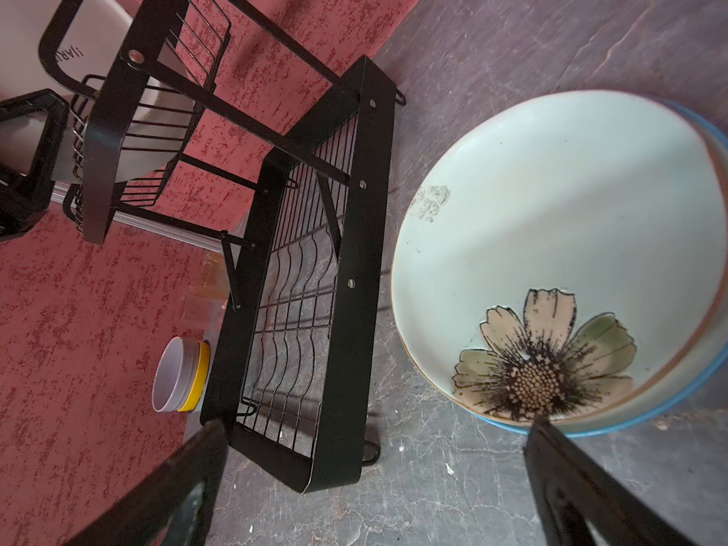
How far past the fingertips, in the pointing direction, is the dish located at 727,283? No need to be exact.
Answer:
2 in
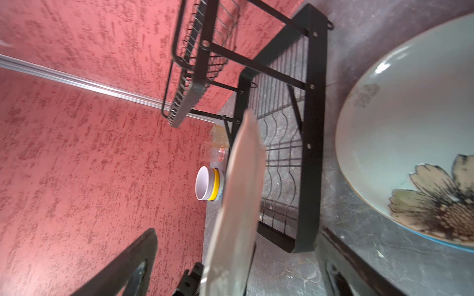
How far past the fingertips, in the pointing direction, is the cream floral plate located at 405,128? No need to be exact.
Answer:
5 in
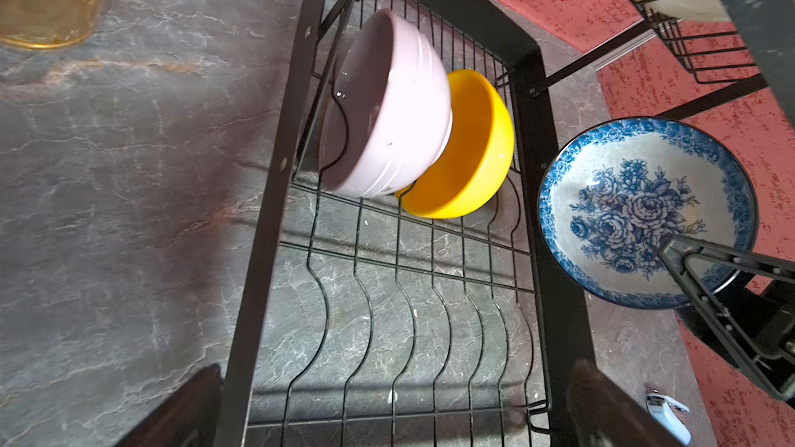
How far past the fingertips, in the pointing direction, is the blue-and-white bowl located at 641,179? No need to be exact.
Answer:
7 in
